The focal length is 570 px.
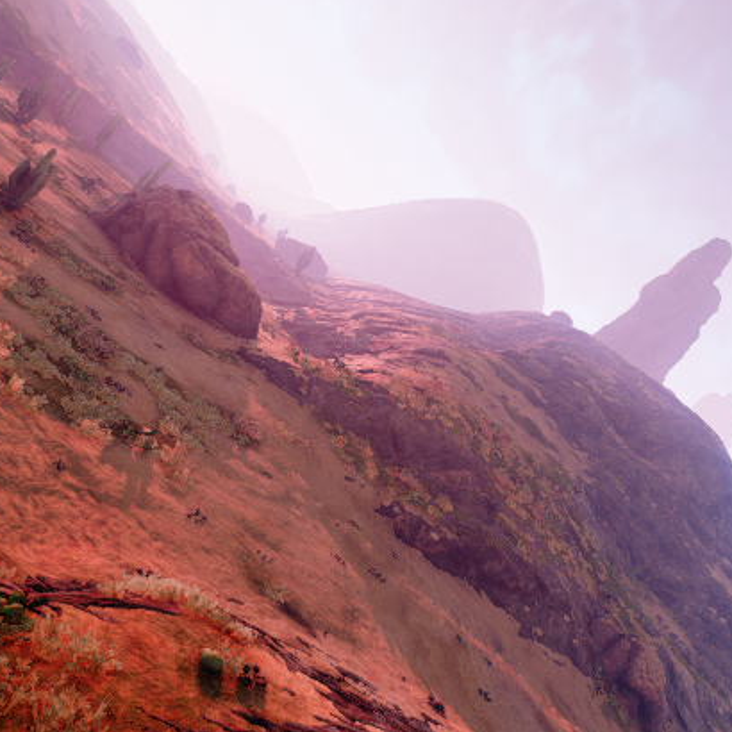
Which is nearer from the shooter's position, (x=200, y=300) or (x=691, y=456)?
(x=200, y=300)

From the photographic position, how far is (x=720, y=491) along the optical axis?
197 ft

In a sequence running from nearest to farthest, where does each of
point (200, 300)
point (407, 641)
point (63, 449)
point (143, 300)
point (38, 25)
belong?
1. point (63, 449)
2. point (407, 641)
3. point (143, 300)
4. point (200, 300)
5. point (38, 25)

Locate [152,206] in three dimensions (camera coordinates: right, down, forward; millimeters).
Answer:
(-12082, -8990, 31989)

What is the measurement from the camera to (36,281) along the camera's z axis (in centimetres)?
1794

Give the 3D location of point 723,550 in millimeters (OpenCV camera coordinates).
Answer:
(34893, 18129, 56895)

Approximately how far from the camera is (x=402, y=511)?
26.1m

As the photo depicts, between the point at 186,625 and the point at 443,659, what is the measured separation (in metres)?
14.3

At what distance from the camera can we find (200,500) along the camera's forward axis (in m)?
14.7

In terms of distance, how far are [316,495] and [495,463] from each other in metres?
16.4

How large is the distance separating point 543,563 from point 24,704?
29.8 m

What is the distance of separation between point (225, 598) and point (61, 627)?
703 cm

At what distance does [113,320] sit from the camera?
20752 mm

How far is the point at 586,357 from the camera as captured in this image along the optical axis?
237ft

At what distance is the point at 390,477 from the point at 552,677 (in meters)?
11.2

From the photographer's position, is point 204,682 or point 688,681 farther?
point 688,681

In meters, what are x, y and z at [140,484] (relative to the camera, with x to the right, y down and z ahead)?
(-5.28, 2.78, 13.08)

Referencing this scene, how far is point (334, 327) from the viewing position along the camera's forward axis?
56098 millimetres

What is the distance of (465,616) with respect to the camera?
2366cm

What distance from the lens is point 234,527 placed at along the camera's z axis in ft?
48.9

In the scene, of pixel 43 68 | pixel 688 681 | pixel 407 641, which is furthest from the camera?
pixel 43 68

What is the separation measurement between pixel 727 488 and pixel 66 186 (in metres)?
66.3
